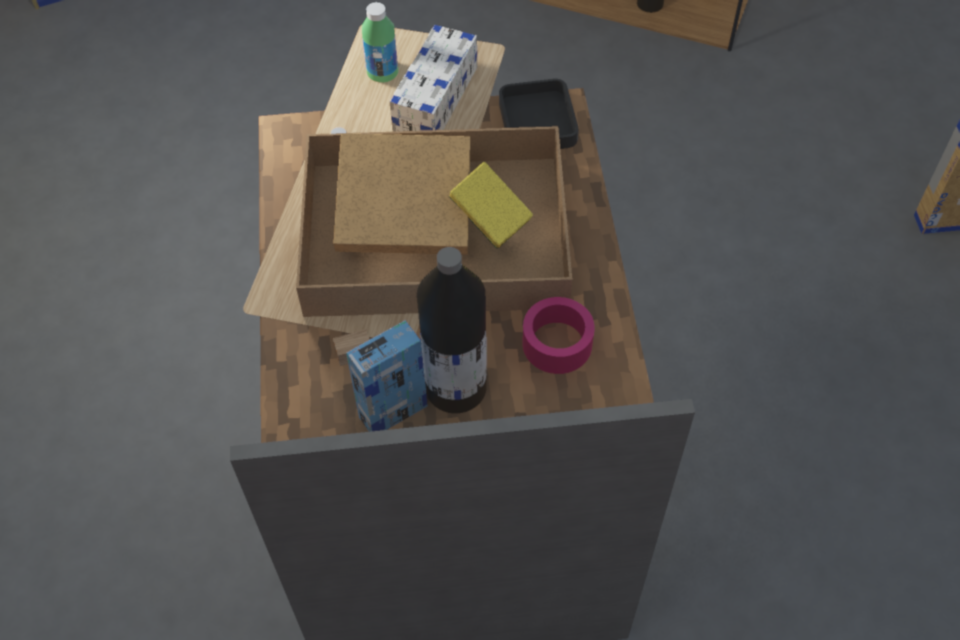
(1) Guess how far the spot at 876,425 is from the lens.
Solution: roughly 241 cm
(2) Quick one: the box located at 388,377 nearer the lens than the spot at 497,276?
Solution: yes
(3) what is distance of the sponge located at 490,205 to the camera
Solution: roughly 171 cm
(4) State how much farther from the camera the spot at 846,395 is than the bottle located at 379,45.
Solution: roughly 52 cm
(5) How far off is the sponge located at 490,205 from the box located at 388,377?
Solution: roughly 34 cm
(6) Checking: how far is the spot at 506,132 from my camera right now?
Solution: roughly 184 cm
